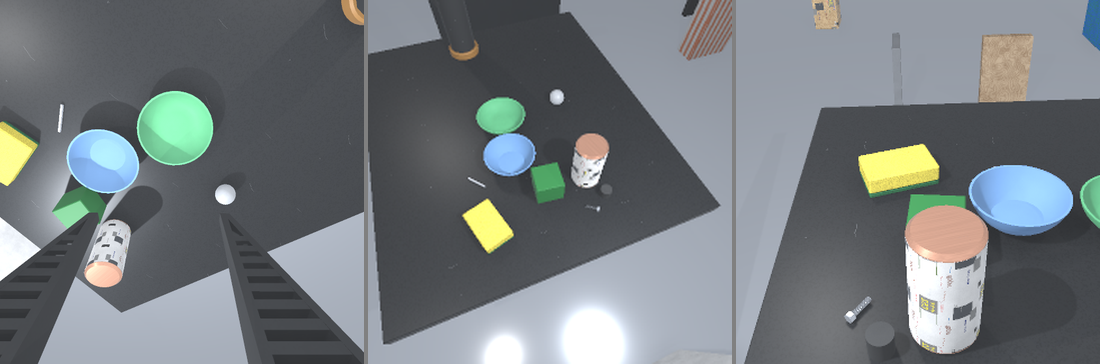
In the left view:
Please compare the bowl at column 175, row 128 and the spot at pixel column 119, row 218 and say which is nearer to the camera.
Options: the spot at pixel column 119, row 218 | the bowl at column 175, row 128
the bowl at column 175, row 128
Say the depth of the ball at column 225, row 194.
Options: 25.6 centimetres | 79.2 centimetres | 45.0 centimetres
45.0 centimetres
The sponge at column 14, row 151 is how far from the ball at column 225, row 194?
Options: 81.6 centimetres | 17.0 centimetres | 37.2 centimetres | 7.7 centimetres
37.2 centimetres
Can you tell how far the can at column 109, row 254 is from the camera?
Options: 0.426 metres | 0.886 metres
0.426 metres
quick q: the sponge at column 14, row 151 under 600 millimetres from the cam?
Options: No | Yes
Yes
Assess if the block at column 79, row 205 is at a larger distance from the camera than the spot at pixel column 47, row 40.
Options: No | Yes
Yes
